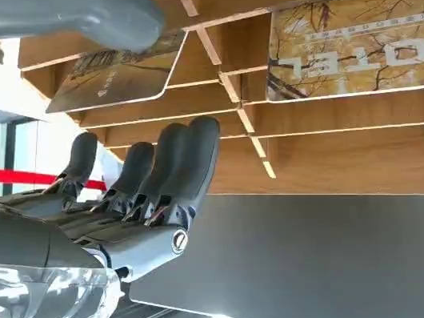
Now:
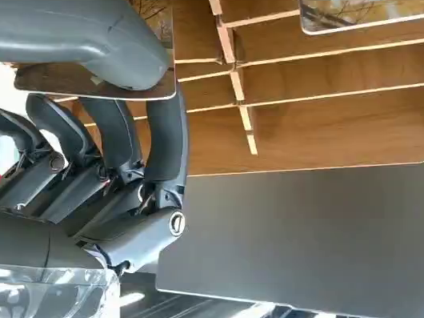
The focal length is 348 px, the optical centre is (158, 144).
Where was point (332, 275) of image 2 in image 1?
[297, 303]
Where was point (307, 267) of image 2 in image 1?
[274, 294]
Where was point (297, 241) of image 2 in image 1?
[266, 267]
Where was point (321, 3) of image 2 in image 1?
[285, 73]
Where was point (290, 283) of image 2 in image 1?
[256, 307]
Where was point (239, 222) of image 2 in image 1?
[212, 243]
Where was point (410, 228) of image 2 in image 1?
[373, 263]
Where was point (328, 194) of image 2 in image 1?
[298, 222]
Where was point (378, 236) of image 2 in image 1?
[342, 268]
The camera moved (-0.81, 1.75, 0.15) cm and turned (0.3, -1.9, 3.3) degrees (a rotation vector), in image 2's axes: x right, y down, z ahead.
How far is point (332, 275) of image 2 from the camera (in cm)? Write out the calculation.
Same point in image 1: (297, 303)
Lens distortion: small
With the camera's turn undone = (297, 303) rotated by (-0.3, 1.9, -3.3) degrees = (320, 299)
Shift in y = 299 - 275 = 24 px
Pixels from centre = 299 - 144 = 155 px
Depth = (focal length * move down - pixels from centre * move ahead) / shift = (348 * 1.75 - 155 * 0.15) / 24 = (609 - 23.25) / 24 = 585.75 / 24 = 24.4 cm
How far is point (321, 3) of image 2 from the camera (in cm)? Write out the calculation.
Same point in image 1: (285, 73)
Lens distortion: small
With the camera's turn undone = (285, 73) rotated by (-0.3, 1.9, -3.3) degrees = (294, 66)
Shift in y = 66 - 3 = 63 px
Pixels from centre = 66 - 144 = -78 px
Depth = (focal length * move down - pixels from centre * move ahead) / shift = (348 * 1.75 - (-78) * 0.15) / 63 = (609 - (-11.7)) / 63 = 620.7 / 63 = 9.9 cm
